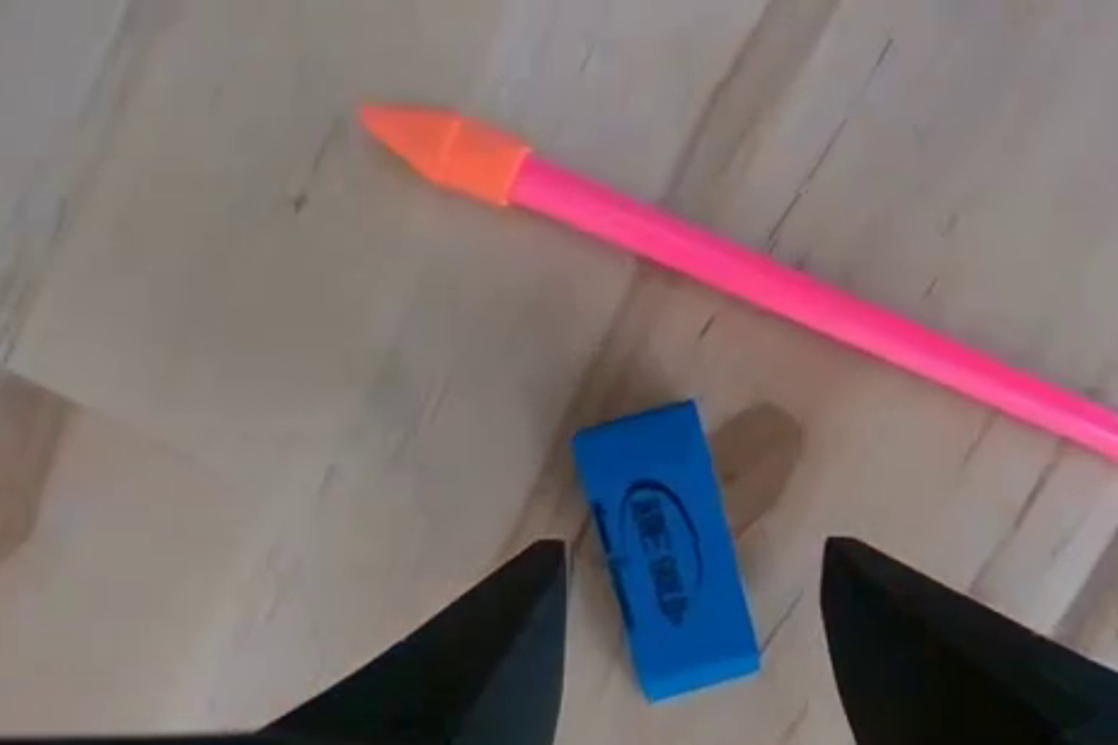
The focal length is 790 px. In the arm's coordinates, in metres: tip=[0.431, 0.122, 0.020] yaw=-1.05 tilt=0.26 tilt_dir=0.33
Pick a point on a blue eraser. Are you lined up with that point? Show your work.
Blue eraser: pixel (644, 458)
Spot straight below the gripper: (700, 558)
Error right in the image ≈ -0.009 m
Error up in the image ≈ 0.014 m
Image right, in the arm's axes = (cos(yaw), sin(yaw)) = (cos(-1.05), sin(-1.05)) = (0.498, -0.867)
Image up, in the arm's axes = (-sin(yaw), cos(yaw)) = (0.867, 0.498)
Move = error right × image right + error up × image up = -0.009 × (0.498, -0.867) + 0.014 × (0.867, 0.498) = (0.008, 0.015) m
Goal = tip + move = (0.431, 0.122) + (0.008, 0.015) = (0.439, 0.137) m
Distance to move = √(0.008² + 0.015²) = 0.017 m
Lined up (within 0.02 m)? 0.017 < 0.02, so yes
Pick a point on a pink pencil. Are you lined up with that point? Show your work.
Pink pencil: pixel (465, 156)
Spot straight below the gripper: (700, 558)
Error right in the image ≈ -0.035 m
Error up in the image ≈ 0.059 m
Image right, in the arm's axes = (cos(yaw), sin(yaw)) = (cos(-1.05), sin(-1.05)) = (0.498, -0.867)
Image up, in the arm's axes = (-sin(yaw), cos(yaw)) = (0.867, 0.498)
Move = error right × image right + error up × image up = -0.035 × (0.498, -0.867) + 0.059 × (0.867, 0.498) = (0.034, 0.060) m
Goal = tip + move = (0.431, 0.122) + (0.034, 0.060) = (0.465, 0.182) m
Distance to move = √(0.034² + 0.060²) = 0.069 m
Lined up (within 0.02 m)? 0.069 ≥ 0.02, so no
